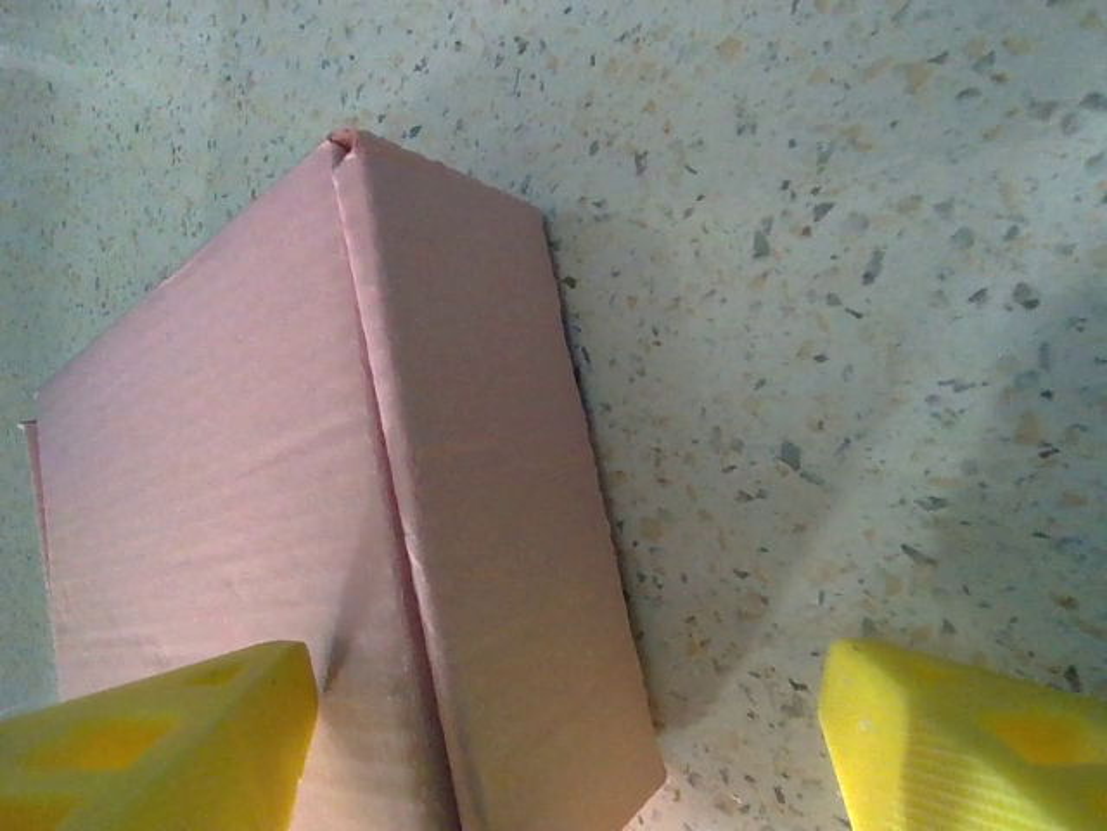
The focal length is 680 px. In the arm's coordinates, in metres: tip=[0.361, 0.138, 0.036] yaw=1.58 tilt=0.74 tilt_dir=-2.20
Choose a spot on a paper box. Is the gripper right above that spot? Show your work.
Paper box: pixel (260, 502)
Spot straight below the gripper: (566, 674)
Offset right in the picture ≈ -0.045 m
Offset up in the picture ≈ 0.021 m
Picture right, in the arm's axes = (cos(yaw), sin(yaw)) = (cos(1.58), sin(1.58)) = (-0.009, 1.000)
Picture up, in the arm's axes = (-sin(yaw), cos(yaw)) = (-1.000, -0.009)
Move = offset right * picture right + offset up * picture up = -0.045 * (-0.009, 1.000) + 0.021 * (-1.000, -0.009) = (-0.021, -0.045) m
New position = tip + move = (0.361, 0.138) + (-0.021, -0.045) = (0.340, 0.093) m
Length of the move = sqrt((-0.021)^2 + (-0.045)^2) = 0.050 m
Lined up (within 0.02 m)? 0.050 >= 0.02, so no
